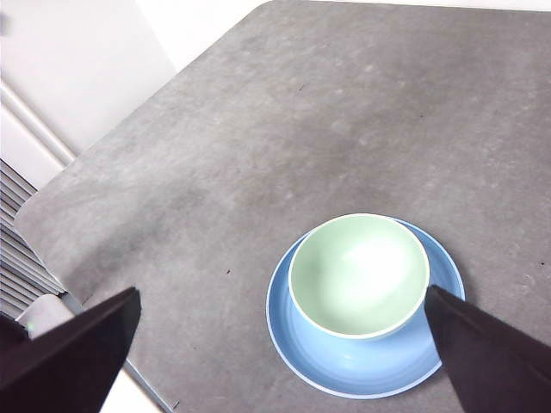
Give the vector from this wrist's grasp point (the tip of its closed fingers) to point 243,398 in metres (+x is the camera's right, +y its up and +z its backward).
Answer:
(-0.040, -0.166, -0.269)

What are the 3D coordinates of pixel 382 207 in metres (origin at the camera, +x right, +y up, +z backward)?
(0.125, -0.003, -0.483)

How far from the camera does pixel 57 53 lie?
48.05 inches

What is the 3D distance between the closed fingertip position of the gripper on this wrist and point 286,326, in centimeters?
30.9

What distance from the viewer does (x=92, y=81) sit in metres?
1.323

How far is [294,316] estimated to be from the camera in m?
0.423

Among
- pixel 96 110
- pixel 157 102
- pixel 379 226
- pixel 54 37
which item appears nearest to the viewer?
pixel 379 226

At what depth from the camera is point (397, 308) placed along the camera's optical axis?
382 millimetres

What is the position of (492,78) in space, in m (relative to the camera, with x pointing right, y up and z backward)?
(0.303, 0.183, -0.564)

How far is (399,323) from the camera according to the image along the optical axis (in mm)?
352

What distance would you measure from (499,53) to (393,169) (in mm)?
271

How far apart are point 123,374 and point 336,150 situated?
1.315 ft

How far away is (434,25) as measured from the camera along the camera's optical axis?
69.0 cm

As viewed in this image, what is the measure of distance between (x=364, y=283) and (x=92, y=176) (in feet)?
1.798

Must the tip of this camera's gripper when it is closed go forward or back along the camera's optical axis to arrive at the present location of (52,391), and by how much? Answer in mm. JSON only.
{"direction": "back", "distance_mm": 40}

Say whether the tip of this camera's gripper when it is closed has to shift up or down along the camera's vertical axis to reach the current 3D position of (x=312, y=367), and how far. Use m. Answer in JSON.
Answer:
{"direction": "down", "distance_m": 0.131}

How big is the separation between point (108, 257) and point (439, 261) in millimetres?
452

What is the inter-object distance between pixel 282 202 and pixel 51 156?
1.152 m

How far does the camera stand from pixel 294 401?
378 millimetres

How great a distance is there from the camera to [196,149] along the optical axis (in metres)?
0.676

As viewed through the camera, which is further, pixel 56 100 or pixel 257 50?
pixel 56 100

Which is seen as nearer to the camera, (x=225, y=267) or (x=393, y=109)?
(x=225, y=267)

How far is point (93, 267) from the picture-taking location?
57.3 centimetres

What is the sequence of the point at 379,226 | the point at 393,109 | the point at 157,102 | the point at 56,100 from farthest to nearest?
the point at 56,100 > the point at 157,102 > the point at 393,109 > the point at 379,226

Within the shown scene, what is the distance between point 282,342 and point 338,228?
0.440ft

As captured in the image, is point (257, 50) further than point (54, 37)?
No

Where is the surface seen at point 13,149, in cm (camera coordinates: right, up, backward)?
(-88.1, 18.4, -127.6)
